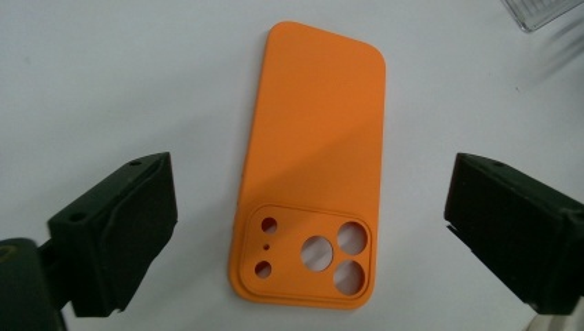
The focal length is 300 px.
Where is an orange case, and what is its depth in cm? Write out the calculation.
Position in the image: (309, 189)
Edge pixels: (299, 304), (320, 30)
Apparent size = √((320 − 299)² + (304 − 30)²) = 275 px
Actual size ≈ 15.3 cm
Depth = focal length × actual size ÷ apparent size = 300 × 15.3 ÷ 275 = 16.7 cm
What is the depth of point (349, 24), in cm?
20.0
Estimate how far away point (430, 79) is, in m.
0.208
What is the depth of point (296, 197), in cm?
15.4
